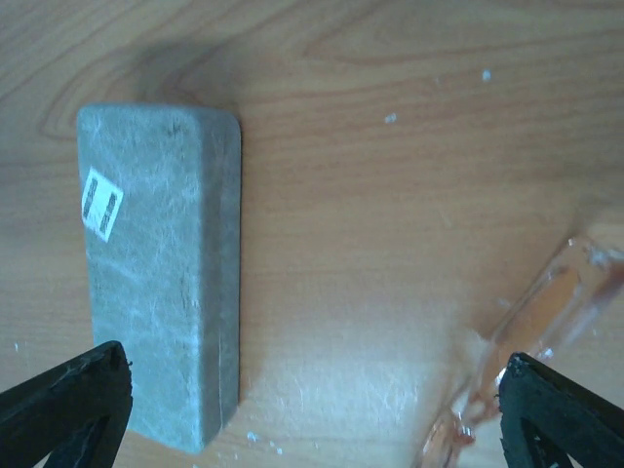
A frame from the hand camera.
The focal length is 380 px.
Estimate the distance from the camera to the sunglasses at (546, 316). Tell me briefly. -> It's roughly 0.141 meters from the lens.
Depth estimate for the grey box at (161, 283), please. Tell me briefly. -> Depth: 0.162 meters.
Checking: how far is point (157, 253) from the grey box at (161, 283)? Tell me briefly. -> I'd say 0.013 meters.
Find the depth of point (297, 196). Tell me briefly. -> Close to 0.168 meters.
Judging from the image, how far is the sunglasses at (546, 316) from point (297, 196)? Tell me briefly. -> Close to 0.108 meters.
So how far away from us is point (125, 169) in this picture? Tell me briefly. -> The camera is 0.156 meters from point (125, 169).
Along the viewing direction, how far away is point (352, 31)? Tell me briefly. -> Close to 0.145 meters.
